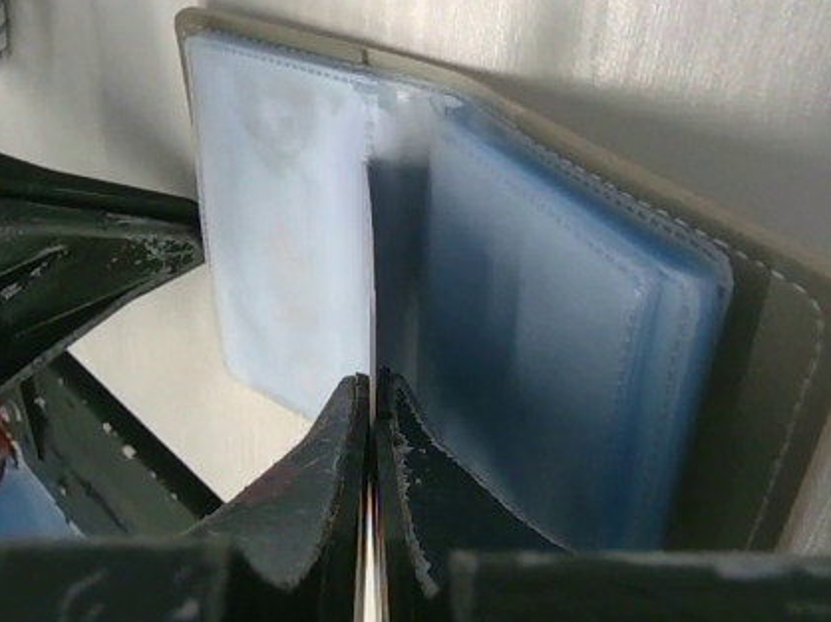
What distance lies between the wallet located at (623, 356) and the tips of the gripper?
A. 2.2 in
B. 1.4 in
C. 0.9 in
A
